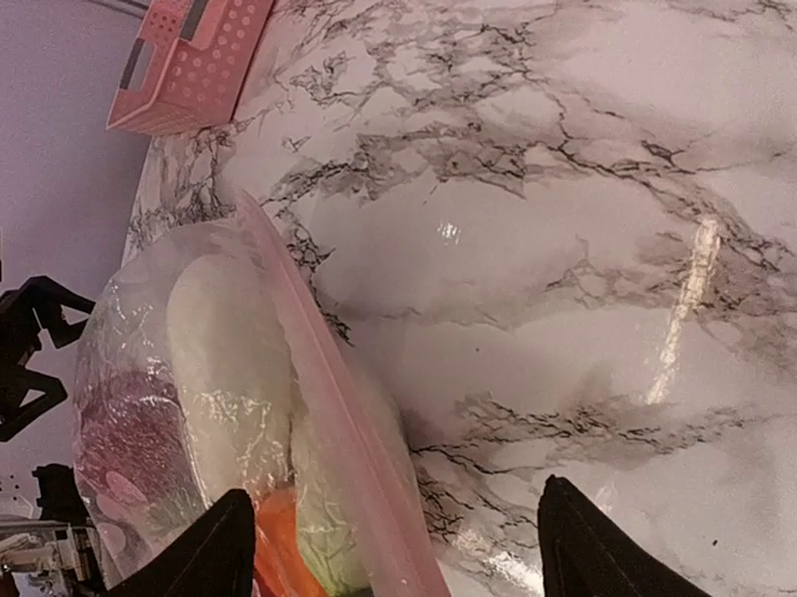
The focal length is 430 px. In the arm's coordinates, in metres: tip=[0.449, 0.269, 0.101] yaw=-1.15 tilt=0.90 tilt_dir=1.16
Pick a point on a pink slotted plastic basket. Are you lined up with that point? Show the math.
Pink slotted plastic basket: at (201, 42)
Where the gripper would land if lowered vertically: (533, 448)
Gap right in the picture ≈ -0.234 m
Gap up in the picture ≈ 0.311 m
Picture right, in the arm's axes = (cos(yaw), sin(yaw)) = (cos(-1.15), sin(-1.15)) = (0.408, -0.913)
Picture up, in the arm's axes = (-sin(yaw), cos(yaw)) = (0.913, 0.408)
Move = gap right × picture right + gap up × picture up = -0.234 × (0.408, -0.913) + 0.311 × (0.913, 0.408) = (0.188, 0.341) m
Goal = tip + move = (0.449, 0.269) + (0.188, 0.341) = (0.637, 0.610) m
Length of the move = √(0.188² + 0.341²) = 0.389 m
Lined up (within 0.02 m)? 0.389 ≥ 0.02, so no
